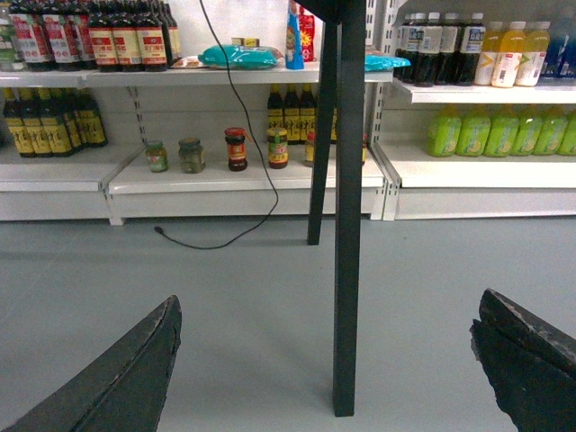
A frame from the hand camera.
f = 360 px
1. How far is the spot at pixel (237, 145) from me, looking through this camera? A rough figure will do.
120 centimeters, roughly.
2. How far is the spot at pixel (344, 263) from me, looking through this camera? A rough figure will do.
60 centimeters, roughly.
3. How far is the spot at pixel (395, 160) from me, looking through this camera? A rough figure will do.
132 centimeters, roughly.
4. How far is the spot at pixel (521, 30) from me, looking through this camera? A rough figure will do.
110 centimeters, roughly.
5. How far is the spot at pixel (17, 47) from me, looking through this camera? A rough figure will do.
111 centimeters, roughly.
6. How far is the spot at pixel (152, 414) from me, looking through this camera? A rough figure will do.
8 centimeters, roughly.
